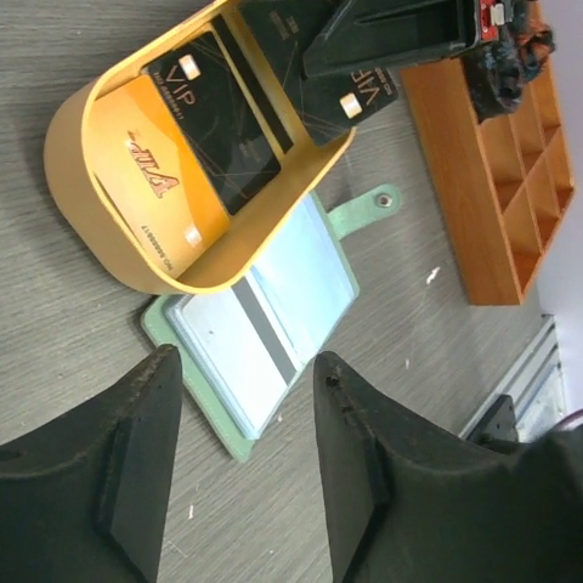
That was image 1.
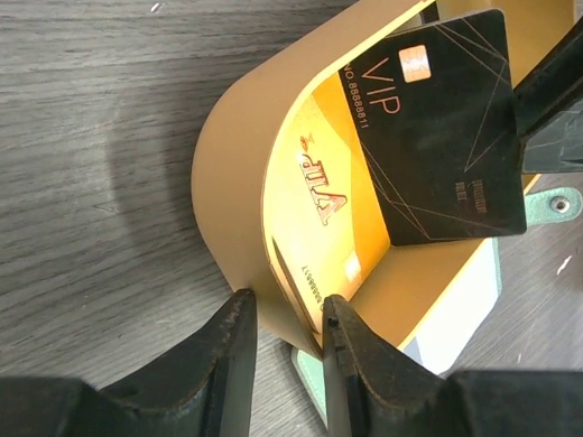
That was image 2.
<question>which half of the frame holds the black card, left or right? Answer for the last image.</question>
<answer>right</answer>
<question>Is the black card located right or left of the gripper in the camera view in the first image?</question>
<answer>left</answer>
